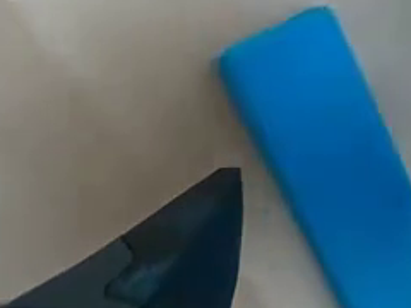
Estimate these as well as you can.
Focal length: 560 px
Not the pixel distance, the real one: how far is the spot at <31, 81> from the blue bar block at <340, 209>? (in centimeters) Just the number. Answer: 7.2
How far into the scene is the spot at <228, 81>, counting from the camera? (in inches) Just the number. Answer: 4.7
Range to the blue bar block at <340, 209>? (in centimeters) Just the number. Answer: 11.9
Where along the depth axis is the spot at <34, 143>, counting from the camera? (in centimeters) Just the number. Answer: 13.0
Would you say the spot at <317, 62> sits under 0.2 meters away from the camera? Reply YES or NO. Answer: YES
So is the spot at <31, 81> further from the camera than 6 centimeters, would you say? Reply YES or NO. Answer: YES
